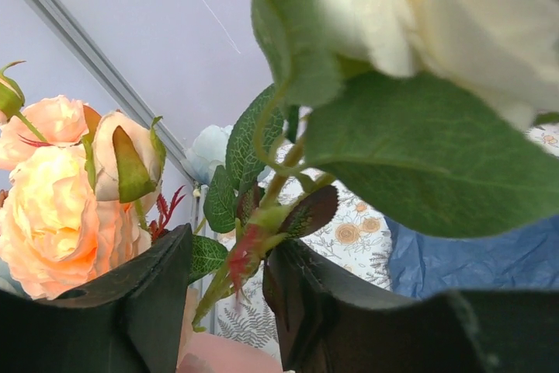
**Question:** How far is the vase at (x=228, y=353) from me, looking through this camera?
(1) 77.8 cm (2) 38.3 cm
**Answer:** 2

